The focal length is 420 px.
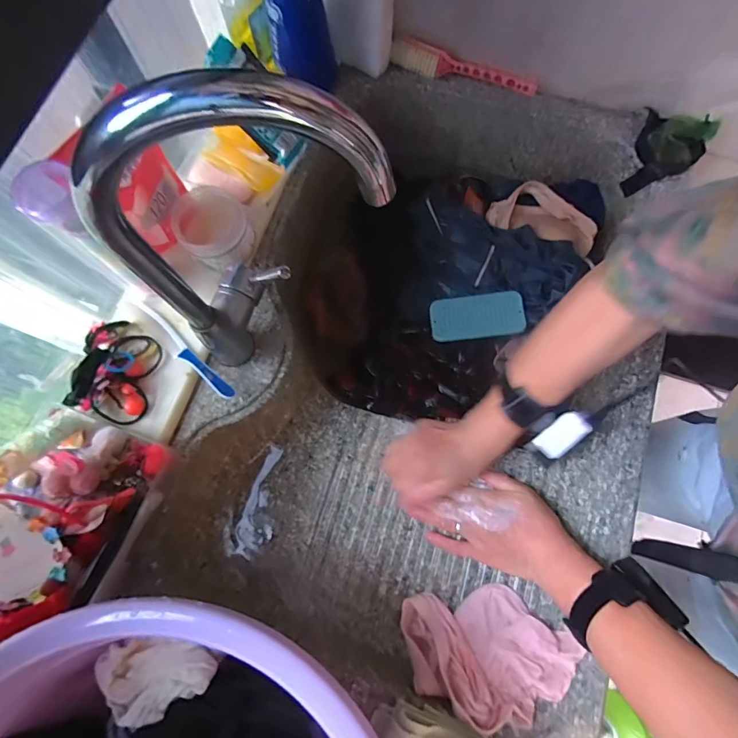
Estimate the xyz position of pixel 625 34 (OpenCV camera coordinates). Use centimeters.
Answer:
(31.8, -41.4, 52.0)

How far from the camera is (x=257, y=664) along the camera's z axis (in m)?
0.293

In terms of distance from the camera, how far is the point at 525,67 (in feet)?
2.010

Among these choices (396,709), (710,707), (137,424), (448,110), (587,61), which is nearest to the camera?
(710,707)

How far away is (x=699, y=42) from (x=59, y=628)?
875mm

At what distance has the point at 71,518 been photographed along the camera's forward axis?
0.399m

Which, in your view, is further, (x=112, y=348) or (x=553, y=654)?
(x=112, y=348)

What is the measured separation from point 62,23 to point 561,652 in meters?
1.032

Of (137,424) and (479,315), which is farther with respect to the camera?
(479,315)

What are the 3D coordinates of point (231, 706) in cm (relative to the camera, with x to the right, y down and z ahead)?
(-10.5, 25.8, 32.1)

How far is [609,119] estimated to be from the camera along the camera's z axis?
0.609m

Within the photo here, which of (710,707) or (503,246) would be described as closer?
(710,707)

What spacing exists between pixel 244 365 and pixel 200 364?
1.98 inches

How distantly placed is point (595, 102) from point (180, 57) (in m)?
0.648

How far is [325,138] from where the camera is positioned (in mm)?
225

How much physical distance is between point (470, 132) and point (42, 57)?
26.09 inches

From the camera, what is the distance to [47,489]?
0.399m

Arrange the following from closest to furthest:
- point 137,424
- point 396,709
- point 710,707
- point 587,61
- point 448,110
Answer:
point 710,707 < point 396,709 < point 137,424 < point 587,61 < point 448,110

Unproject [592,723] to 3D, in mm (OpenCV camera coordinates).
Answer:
(223, 352, 418)

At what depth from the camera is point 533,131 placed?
64.7 cm

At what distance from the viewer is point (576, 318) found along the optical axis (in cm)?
35.6

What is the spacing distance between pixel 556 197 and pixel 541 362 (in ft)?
1.343

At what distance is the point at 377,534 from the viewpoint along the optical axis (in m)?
0.523
